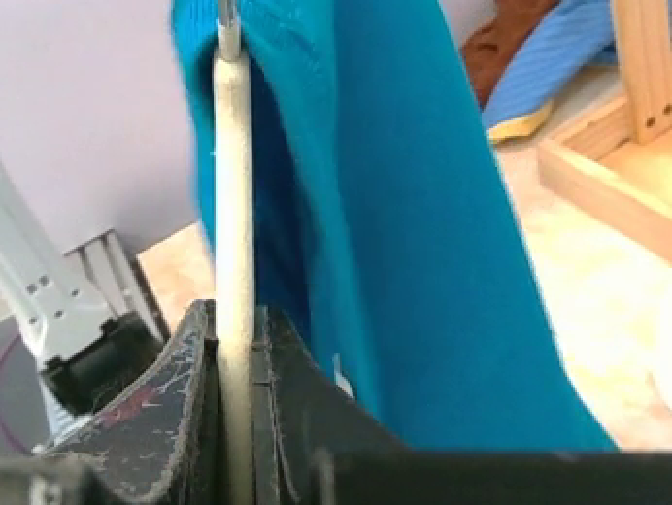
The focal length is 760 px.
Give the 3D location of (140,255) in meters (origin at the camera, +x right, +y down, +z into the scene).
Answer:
(-0.226, 0.003, 0.867)

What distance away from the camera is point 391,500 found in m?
0.034

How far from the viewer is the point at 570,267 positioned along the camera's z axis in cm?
68.4

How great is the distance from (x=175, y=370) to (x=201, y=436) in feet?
0.059

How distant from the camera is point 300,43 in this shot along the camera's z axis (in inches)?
5.59

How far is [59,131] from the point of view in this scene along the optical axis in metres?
0.810

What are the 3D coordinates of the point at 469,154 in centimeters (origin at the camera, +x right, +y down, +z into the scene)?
(3.4, -2.6, 20.1)

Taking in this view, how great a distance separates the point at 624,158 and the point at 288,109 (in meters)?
0.681

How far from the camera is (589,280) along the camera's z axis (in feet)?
2.189

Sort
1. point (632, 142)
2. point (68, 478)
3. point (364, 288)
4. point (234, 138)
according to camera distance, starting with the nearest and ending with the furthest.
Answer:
point (68, 478) < point (234, 138) < point (364, 288) < point (632, 142)

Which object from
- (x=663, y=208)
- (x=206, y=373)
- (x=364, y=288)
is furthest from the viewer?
(x=663, y=208)

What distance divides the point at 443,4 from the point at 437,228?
0.807m

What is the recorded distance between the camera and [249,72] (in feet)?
0.436

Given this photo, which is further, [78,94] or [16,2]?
[78,94]

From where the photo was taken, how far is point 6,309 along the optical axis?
852mm

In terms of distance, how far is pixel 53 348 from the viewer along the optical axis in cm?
54.7

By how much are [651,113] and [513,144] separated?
13.7 cm

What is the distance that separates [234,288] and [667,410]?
0.518 m

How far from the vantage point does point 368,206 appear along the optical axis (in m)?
0.188

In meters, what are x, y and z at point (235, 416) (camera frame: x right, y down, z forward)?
(-0.012, 0.019, 0.089)

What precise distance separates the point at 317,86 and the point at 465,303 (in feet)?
0.277

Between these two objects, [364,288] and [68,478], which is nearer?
[68,478]
